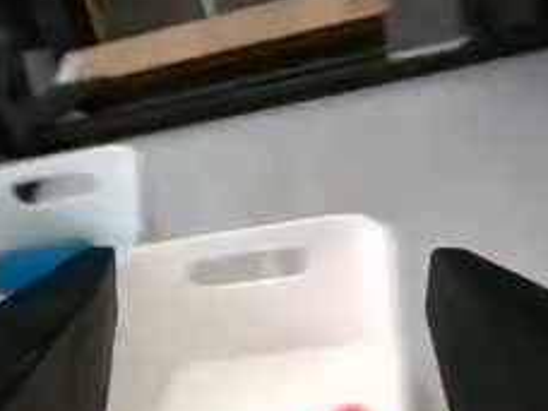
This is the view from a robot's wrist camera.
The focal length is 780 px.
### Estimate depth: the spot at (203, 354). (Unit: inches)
Roughly 16.0 inches

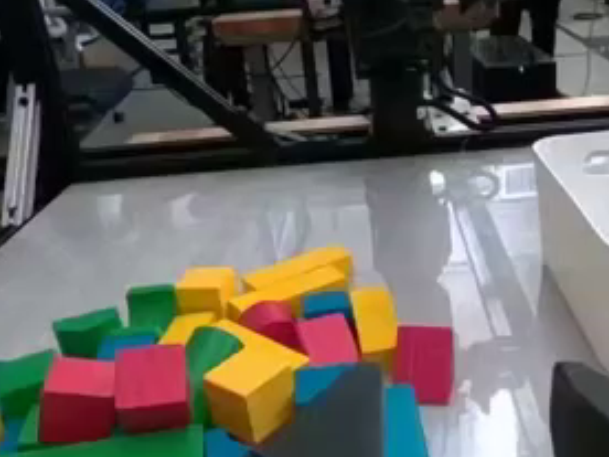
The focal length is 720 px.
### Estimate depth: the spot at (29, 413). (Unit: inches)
Roughly 14.6 inches

